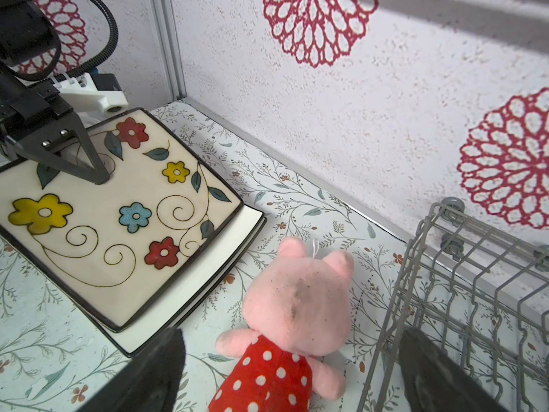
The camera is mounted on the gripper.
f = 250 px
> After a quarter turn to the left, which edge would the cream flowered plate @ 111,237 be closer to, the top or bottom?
bottom
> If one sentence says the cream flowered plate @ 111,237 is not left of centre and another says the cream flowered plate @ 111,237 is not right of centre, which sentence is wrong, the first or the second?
the first
